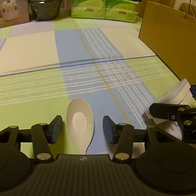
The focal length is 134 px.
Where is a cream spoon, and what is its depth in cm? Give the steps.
Location: (80, 120)
Edges: (66, 126), (93, 124)
Span in pixels = √((93 − 66)² + (126 − 124)²) = 27 px
Actual span ≈ 3.2 cm
Distance = focal length × actual span / span in pixels = 134 × 3.2 / 27 = 15.9 cm
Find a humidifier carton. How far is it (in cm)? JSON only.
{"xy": [9, 2], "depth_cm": 33.1}
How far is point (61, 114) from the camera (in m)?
0.181
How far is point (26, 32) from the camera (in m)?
0.360
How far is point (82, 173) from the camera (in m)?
0.049
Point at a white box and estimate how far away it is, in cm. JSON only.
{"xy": [174, 93], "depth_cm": 13.0}
